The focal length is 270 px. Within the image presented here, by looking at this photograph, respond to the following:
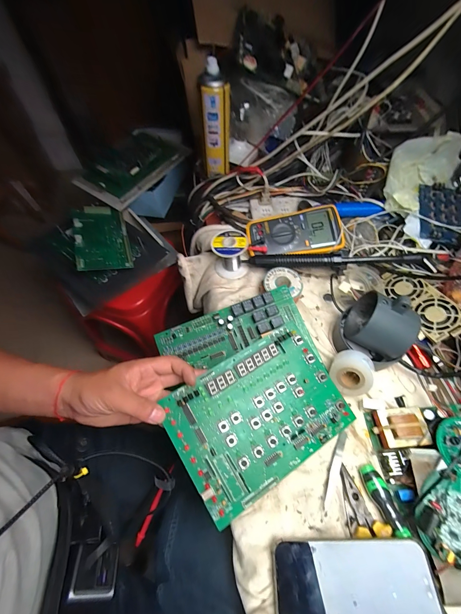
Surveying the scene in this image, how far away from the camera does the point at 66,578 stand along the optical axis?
11.23 inches

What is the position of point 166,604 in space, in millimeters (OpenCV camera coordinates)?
(-74, 351, 309)

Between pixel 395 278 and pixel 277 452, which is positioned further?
pixel 395 278

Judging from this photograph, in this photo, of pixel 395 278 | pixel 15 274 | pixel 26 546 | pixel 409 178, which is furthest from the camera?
pixel 15 274

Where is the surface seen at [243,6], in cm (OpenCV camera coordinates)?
(3.3, -69.9, 63.9)

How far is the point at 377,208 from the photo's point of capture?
530mm

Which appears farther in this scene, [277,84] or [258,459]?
[277,84]

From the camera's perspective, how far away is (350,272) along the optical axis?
1.603 feet

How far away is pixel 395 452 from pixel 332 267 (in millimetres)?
296

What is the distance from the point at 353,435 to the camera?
0.365 meters

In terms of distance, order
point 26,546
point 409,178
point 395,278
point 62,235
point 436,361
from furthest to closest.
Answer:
point 62,235
point 409,178
point 395,278
point 436,361
point 26,546

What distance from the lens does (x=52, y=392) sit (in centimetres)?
31.5

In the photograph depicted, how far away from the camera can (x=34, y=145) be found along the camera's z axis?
4.365ft

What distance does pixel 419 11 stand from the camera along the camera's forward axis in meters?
0.401

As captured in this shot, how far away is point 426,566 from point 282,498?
15.6 cm

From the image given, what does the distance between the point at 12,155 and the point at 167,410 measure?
139.0 cm

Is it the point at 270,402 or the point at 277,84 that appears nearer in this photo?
the point at 270,402

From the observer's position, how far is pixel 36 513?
0.297m

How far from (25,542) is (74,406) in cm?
14.0

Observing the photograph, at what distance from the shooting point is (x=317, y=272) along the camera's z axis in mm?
493

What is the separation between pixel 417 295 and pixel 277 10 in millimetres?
777

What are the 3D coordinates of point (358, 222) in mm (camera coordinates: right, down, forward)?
(265, -173, 540)

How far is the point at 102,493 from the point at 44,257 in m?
0.559
